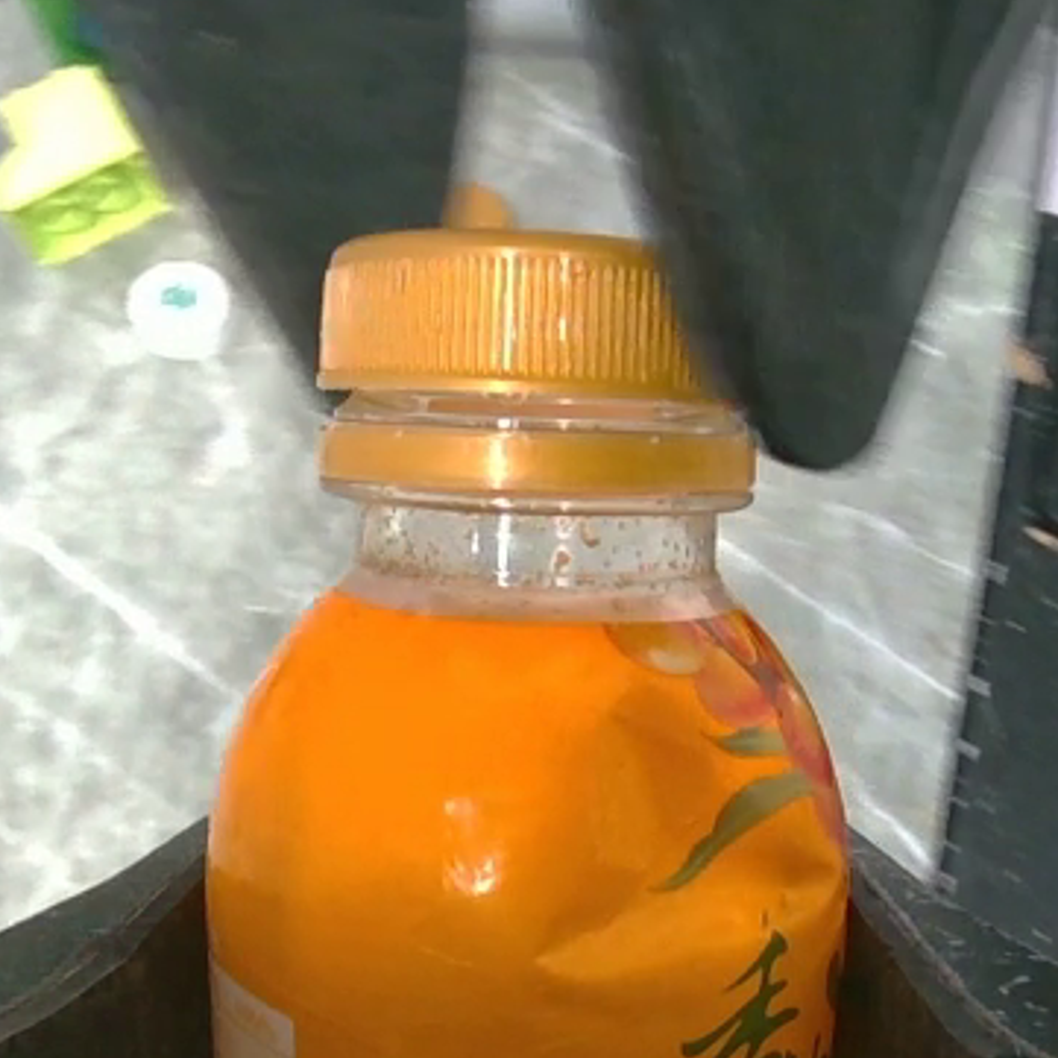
To get the white cap seen at (180,297) to the bottle seen at (526,877), which way does it have to go in the frame: down or up?
Down

Along the horizontal axis of the image, is the white cap seen at (180,297) left or right of the bottle seen at (526,877)?
Left

Suppose the white cap seen at (180,297) doesn't move. Would the bottle seen at (526,877) have to travel farther from the camera or closer to the camera to reach it?
Farther

In terms of width, is the white cap seen at (180,297) smaller than 50 millimetres? Write 1 for yes and 0 for no.
1

